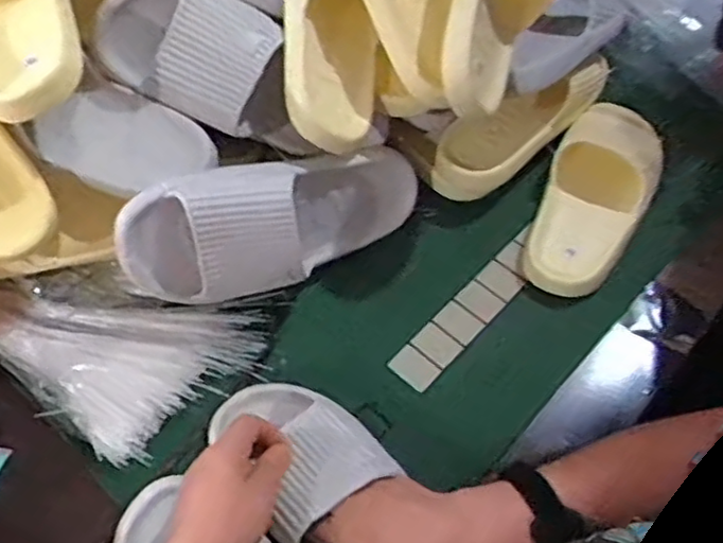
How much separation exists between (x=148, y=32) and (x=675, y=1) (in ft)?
1.94

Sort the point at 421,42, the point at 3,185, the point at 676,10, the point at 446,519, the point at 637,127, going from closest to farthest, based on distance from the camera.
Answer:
the point at 446,519
the point at 3,185
the point at 421,42
the point at 637,127
the point at 676,10

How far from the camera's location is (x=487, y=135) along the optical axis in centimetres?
69.9

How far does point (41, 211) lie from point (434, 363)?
13.68 inches

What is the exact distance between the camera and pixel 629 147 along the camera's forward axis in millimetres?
697

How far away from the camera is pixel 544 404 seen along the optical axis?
59.7cm

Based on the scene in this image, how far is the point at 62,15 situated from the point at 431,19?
30.7cm

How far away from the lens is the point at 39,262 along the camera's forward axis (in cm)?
60.4

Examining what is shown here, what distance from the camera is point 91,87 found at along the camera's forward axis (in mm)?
600

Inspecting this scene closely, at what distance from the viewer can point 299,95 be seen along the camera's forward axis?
0.58 m

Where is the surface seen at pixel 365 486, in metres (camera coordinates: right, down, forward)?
(0.003, 0.153, 0.500)

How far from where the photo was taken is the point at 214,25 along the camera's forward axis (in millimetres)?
583

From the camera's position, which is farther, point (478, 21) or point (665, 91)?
point (665, 91)

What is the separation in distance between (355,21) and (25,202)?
0.32m

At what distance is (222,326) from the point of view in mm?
616

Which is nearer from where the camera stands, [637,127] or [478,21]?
[478,21]

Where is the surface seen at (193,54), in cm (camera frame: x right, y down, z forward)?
(-14.0, -18.1, 58.3)

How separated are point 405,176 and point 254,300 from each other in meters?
0.18

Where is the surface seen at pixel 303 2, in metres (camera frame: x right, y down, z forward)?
(-0.048, -0.225, 0.585)

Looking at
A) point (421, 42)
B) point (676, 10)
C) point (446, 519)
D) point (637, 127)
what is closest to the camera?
point (446, 519)

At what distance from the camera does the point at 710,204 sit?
2.275ft

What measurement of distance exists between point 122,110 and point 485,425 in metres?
0.41

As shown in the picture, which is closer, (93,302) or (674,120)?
(93,302)
